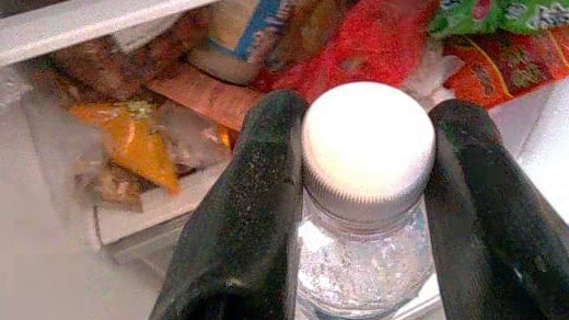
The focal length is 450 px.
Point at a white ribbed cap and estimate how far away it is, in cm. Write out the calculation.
Position in the image: (367, 134)
Endpoints: (368, 82), (368, 223)
Apparent span = 223 - 82 = 141 px
True span ≈ 2.8 cm
Depth = focal length * true span / apparent span = 450 * 2.8 / 141 = 8.9 cm
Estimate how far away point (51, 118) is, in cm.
27.1
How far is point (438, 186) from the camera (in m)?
0.082
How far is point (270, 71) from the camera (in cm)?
35.8
